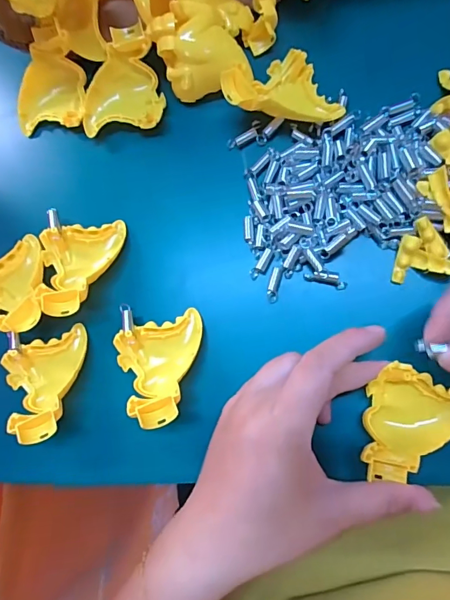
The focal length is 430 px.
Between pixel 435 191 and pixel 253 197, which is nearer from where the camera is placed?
pixel 435 191

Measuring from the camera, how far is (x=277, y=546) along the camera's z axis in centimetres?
21.2

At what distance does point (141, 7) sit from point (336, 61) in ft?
0.481

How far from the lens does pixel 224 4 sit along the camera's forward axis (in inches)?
11.28

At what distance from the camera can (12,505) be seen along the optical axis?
0.369m

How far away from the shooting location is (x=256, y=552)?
0.209m

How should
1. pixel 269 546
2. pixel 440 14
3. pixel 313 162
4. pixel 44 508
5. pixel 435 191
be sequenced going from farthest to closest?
pixel 44 508, pixel 440 14, pixel 313 162, pixel 435 191, pixel 269 546

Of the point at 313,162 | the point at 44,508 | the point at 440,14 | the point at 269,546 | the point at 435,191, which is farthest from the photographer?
the point at 44,508

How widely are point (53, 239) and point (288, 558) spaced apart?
246mm

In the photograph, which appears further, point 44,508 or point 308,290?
point 44,508

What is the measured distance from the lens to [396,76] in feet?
1.097

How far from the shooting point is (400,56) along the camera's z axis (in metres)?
0.329

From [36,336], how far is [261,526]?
0.191 m

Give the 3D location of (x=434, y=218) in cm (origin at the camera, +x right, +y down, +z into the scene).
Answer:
(12.7, -5.0, 26.0)

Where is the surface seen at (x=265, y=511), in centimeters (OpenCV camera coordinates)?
(2.0, 10.3, 20.9)

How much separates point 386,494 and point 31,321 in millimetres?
235

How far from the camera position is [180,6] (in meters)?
0.273

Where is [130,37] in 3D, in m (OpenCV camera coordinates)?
(-0.065, -0.180, 0.293)

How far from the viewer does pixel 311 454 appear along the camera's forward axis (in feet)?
0.720

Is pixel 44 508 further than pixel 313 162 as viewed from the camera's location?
Yes

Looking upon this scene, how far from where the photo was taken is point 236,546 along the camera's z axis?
0.209m

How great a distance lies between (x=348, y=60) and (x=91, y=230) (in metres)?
0.231

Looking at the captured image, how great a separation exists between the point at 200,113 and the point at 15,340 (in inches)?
8.14
